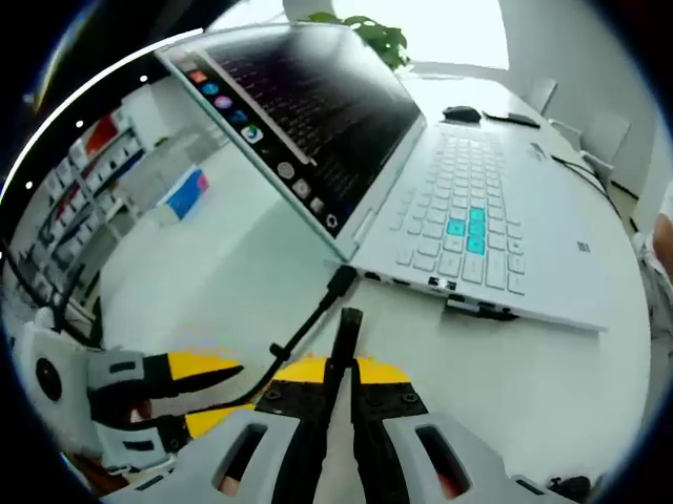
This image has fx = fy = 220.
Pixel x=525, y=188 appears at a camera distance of 18.3 cm.
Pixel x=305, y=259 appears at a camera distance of 21.3 cm.
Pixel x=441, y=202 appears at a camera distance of 19.1 cm.
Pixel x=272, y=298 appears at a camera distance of 18.9 cm.
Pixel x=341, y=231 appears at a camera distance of 16.3 cm.
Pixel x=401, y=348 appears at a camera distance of 13.8 cm.
